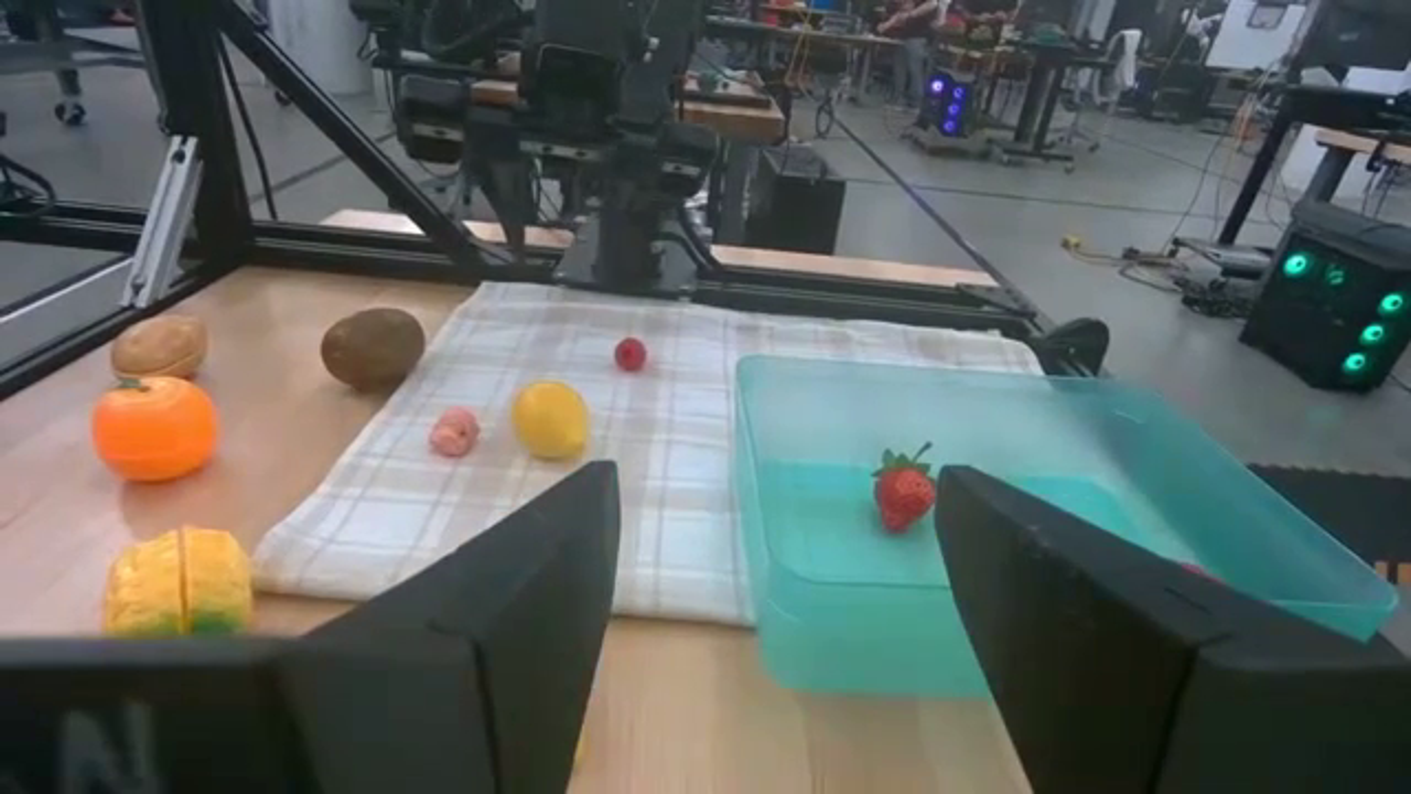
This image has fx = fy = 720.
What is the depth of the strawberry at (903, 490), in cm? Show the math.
Physical size ≈ 3.9 cm
Edges: (900, 456), (908, 528)
Apparent size = √((908 − 900)² + (528 − 456)²) = 72 px
Distance = focal length × physical size ÷ apparent size = 720 × 3.9 ÷ 72 = 39.0 cm
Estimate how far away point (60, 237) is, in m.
0.63
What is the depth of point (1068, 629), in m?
0.07
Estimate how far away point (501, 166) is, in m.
0.42
